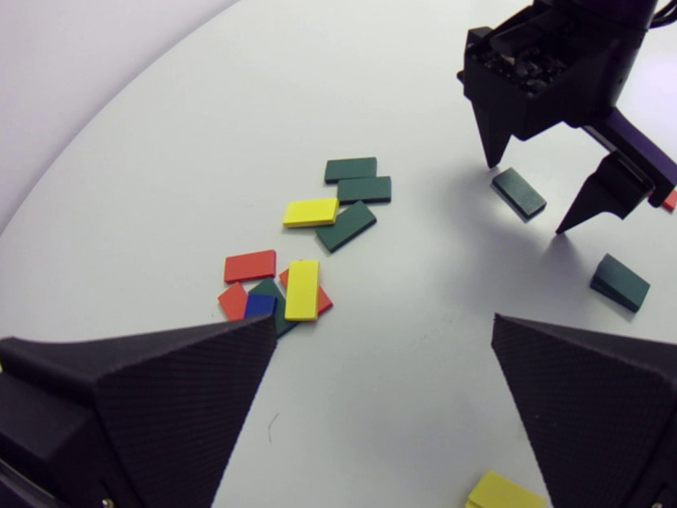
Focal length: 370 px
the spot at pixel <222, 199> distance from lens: 0.32 metres
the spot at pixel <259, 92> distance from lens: 0.39 metres
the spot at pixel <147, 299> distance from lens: 0.29 metres
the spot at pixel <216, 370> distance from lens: 0.08 metres
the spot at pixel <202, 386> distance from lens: 0.07 metres
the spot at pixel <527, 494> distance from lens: 0.15 metres
